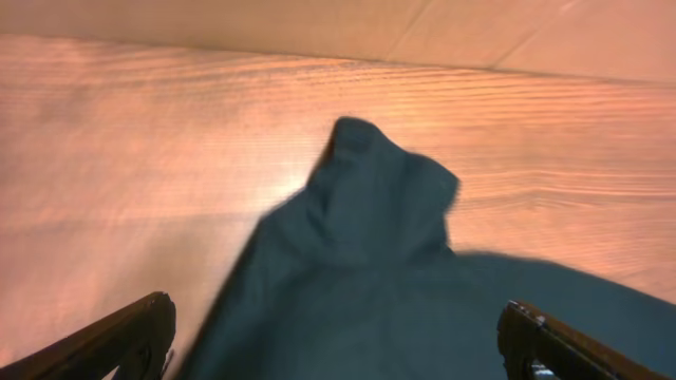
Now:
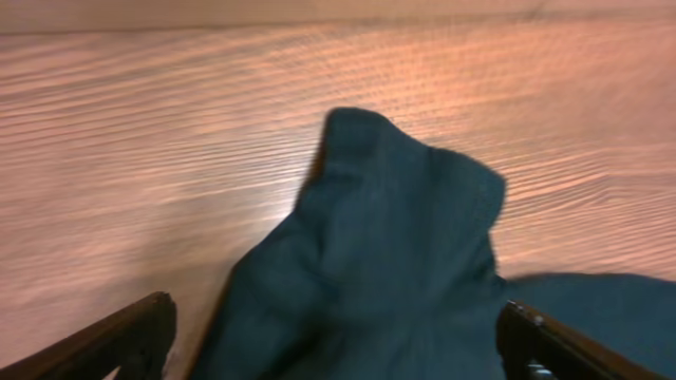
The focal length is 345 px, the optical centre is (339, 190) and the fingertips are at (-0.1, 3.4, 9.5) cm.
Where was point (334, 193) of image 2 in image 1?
[337, 174]
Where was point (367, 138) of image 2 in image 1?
[363, 140]
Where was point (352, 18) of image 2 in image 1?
[360, 57]
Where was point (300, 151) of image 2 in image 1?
[315, 144]
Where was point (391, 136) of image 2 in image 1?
[380, 141]
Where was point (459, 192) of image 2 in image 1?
[426, 185]
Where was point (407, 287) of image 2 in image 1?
[384, 246]
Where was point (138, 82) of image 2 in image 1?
[204, 84]
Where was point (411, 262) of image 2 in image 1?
[388, 229]
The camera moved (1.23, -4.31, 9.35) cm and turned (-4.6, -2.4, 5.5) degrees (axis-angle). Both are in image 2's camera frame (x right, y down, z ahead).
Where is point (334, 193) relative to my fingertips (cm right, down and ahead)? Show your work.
Same point in image 1: (337, 174)
Lens distortion: small
With the camera's turn undone = (337, 174) rotated by (4.6, 2.4, -5.5) degrees = (349, 146)
Disparity in y = 146 - 193 = -47 px
Pixels from centre = 146 - 190 = -44 px
Depth = (focal length * move down - pixels from centre * move ahead) / disparity = (345 * (-4.31) - (-44) * 9.35) / (-47) = (-1486.95 - (-411.4)) / (-47) = -1075.55 / (-47) = 22.9 cm
Right of the camera = (x - centre x) * depth / focal length = (334 - 339) * 22.9 / 345 = -0.3 cm
Down from the camera = (y - centre y) * depth / focal length = (193 - 190) * 22.9 / 345 = 0.2 cm
Offset = (right, down, depth) - fingertips = (-0.3, 0.2, 22.9) - (-0.1, 3.4, 9.5) = (-0.2, -3.2, 13.4) cm
Between the fingers? no
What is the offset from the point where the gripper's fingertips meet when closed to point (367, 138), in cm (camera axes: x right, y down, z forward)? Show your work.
Same point in image 1: (363, 140)
Lens distortion: small
With the camera's turn undone = (363, 140) rotated by (4.6, 2.4, -5.5) degrees = (372, 108)
Disparity in y = 108 - 138 = -30 px
Pixels from centre = 108 - 190 = -82 px
Depth = (focal length * move down - pixels from centre * move ahead) / disparity = (345 * (-4.31) - (-82) * 9.35) / (-30) = (-1486.95 - (-766.7)) / (-30) = -720.25 / (-30) = 24.0 cm
Right of the camera = (x - centre x) * depth / focal length = (367 - 339) * 24.0 / 345 = 1.9 cm
Down from the camera = (y - centre y) * depth / focal length = (138 - 190) * 24.0 / 345 = -3.6 cm
Offset = (right, down, depth) - fingertips = (1.9, -3.6, 24.0) - (-0.1, 3.4, 9.5) = (2.0, -7.0, 14.5) cm
Between the fingers? no
